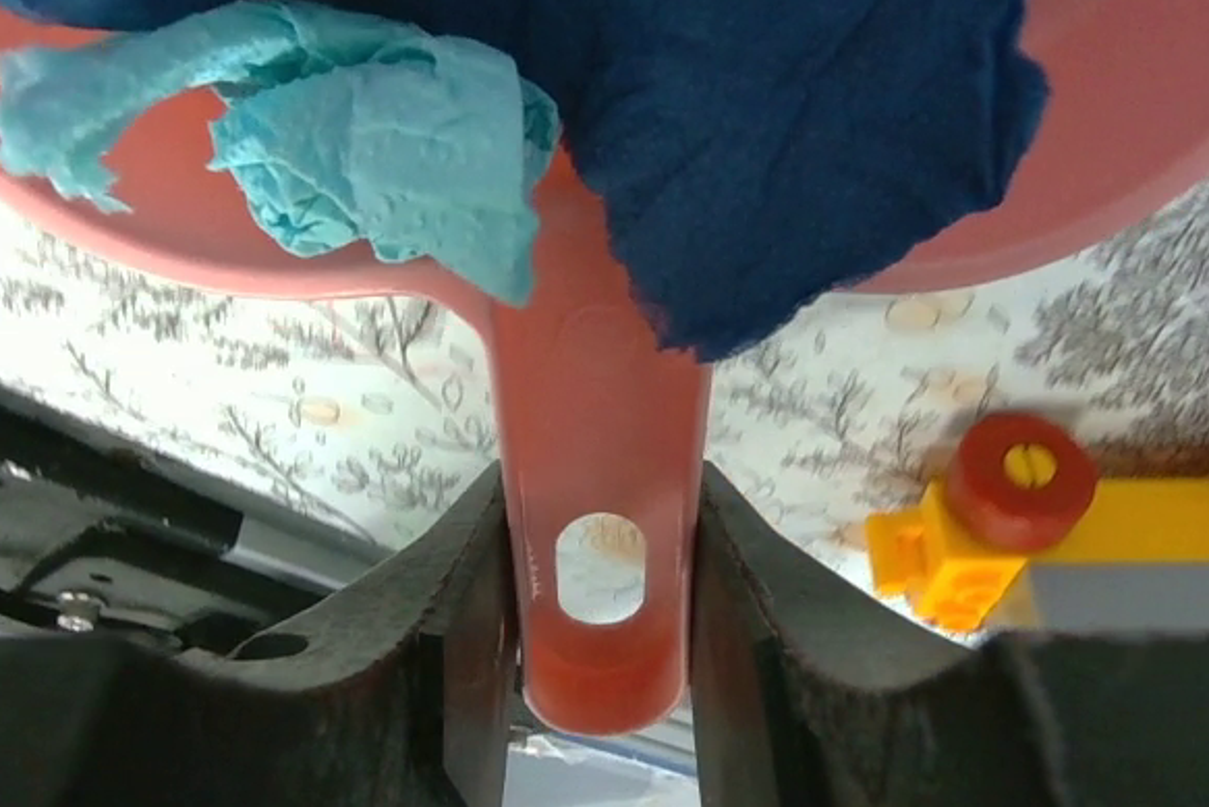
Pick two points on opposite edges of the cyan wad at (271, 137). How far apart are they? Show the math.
Real span ≈ 2.1 cm
Endpoints: (253, 218), (302, 0)
Apparent span = √((302 - 253)² + (218 - 0)²) = 223 px
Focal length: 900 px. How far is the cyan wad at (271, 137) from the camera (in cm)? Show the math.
Distance = focal length × real span / apparent span = 900 × 2.1 / 223 = 8.5 cm
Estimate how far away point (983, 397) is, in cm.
18.5
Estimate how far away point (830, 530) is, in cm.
23.6
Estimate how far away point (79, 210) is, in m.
0.089
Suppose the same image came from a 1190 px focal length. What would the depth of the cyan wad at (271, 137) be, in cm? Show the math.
Distance = focal length × real span / apparent span = 1190 × 2.1 / 223 = 11.2 cm
